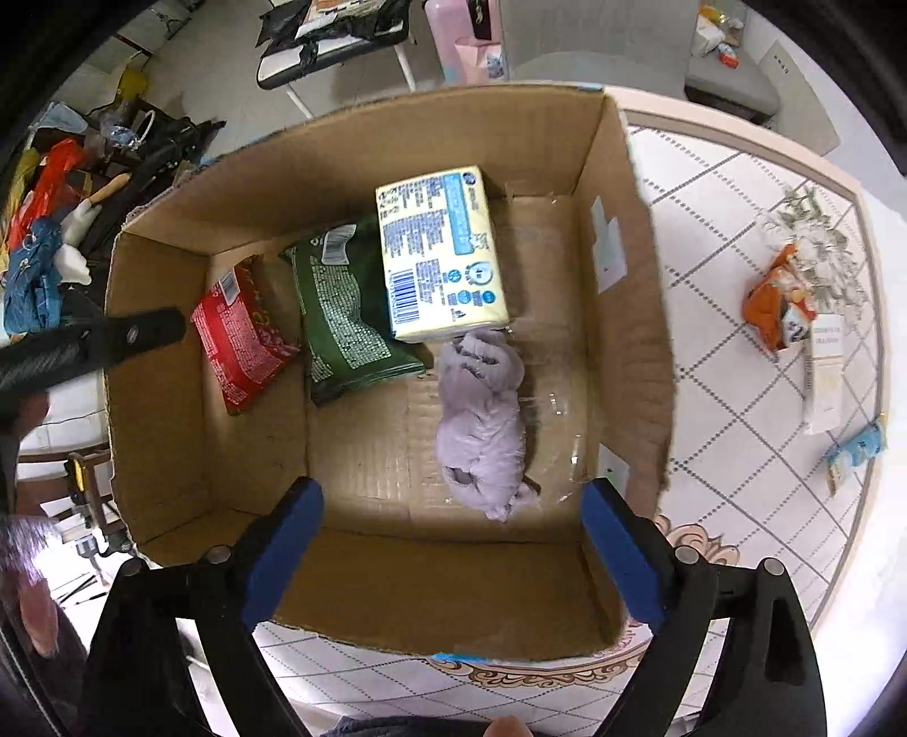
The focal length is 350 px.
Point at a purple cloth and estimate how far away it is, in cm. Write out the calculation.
Position in the image: (480, 446)
Endpoints: (437, 431), (522, 422)
Size in the image = sqrt((522 - 437)^2 + (431 - 422)^2) = 85 px
Physical size ≈ 4.4 cm
Depth = focal length * physical size / size in the image = 350 * 4.4 / 85 = 18.1 cm
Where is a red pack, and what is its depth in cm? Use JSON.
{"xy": [247, 351], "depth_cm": 21.1}
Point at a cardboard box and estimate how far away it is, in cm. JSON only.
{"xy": [404, 569], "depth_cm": 19.1}
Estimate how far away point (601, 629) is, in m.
0.122
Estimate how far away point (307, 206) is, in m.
0.197
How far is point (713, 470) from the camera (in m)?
0.199
